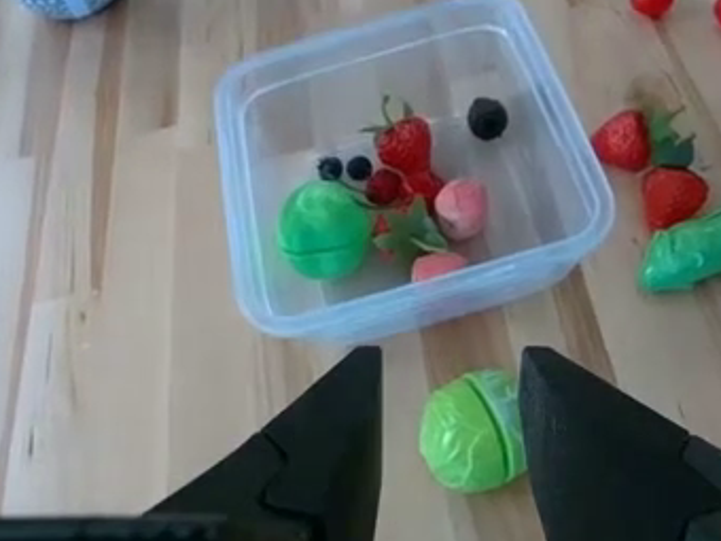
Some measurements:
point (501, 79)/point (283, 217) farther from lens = point (501, 79)
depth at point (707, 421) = 30.2 cm
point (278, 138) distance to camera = 42.7 cm
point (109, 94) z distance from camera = 50.0 cm
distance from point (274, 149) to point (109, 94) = 15.1 cm
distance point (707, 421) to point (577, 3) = 29.0 cm
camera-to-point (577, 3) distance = 45.1 cm
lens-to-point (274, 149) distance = 43.5 cm
